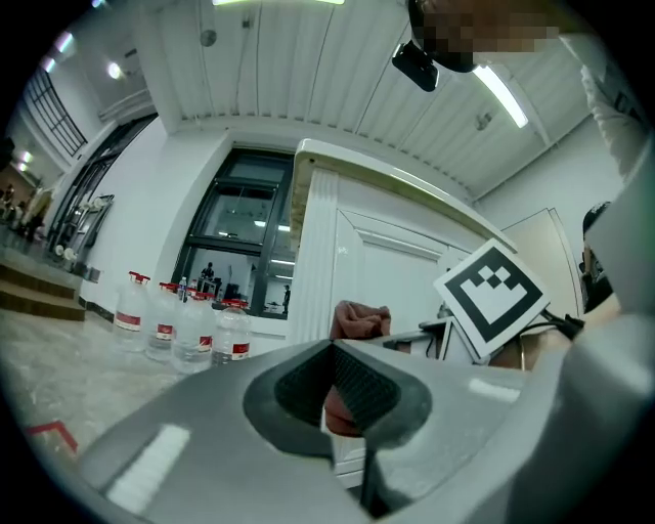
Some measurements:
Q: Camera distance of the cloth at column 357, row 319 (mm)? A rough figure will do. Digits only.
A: 166
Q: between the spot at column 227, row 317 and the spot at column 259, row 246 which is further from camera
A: spot at column 259, row 246
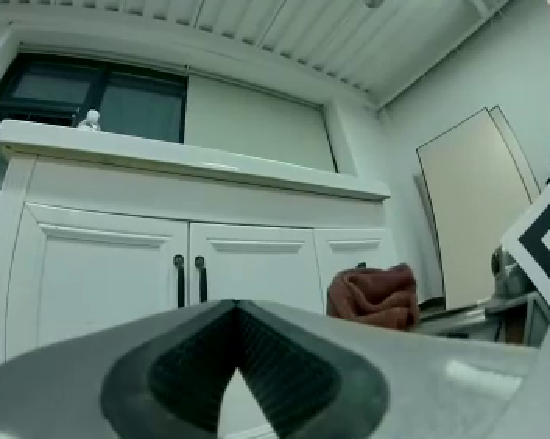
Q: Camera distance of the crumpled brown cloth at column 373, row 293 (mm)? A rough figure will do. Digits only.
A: 162
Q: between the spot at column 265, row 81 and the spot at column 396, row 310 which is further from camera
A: spot at column 265, row 81
